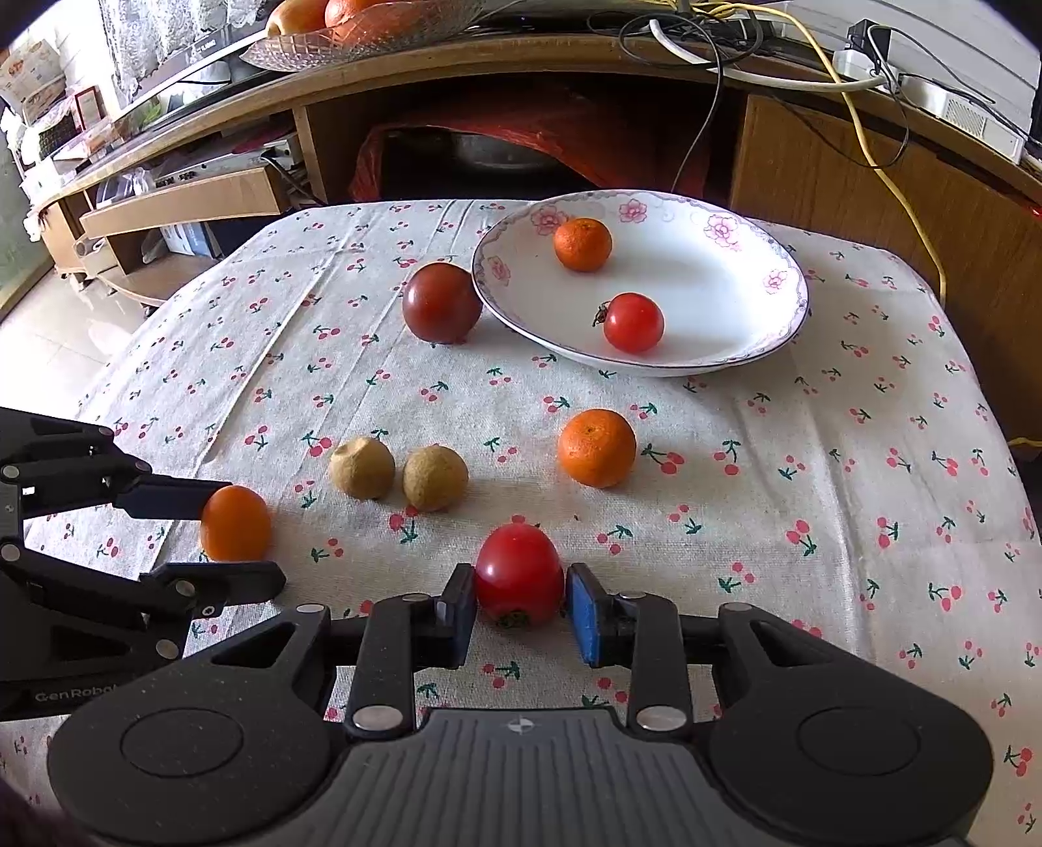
1. Getting the dark red tomato at (x=519, y=577) to the white flowered plate at (x=729, y=289) means moving it which way on screen, right or left?
right
2. Is the gripper opening of 7 cm too narrow to fit around the mandarin at (x=598, y=442)?
Nope.
3. In terms of distance from the camera, is the white flowered plate at (x=729, y=289) closer or farther than the dark red tomato at (x=519, y=577)?
farther
4. To head to the dark red tomato at (x=519, y=577), should the mandarin at (x=598, y=442) move down or up in the image?
down
5. Okay, so there's the small red tomato at (x=635, y=324). Is the dark red tomato at (x=519, y=577) closer to the camera than that, or farther?
closer
6. Which direction on screen, down or up, brings the mandarin at (x=598, y=442) to the white flowered plate at (x=729, y=289)?
up
7. If the mandarin at (x=598, y=442) had to go to where the small red tomato at (x=635, y=324) is, what would the move be in the camera's left/right, up/down and forward/back directions? Answer in cm.
right: 2.3, up: 5.5, forward: 3.4
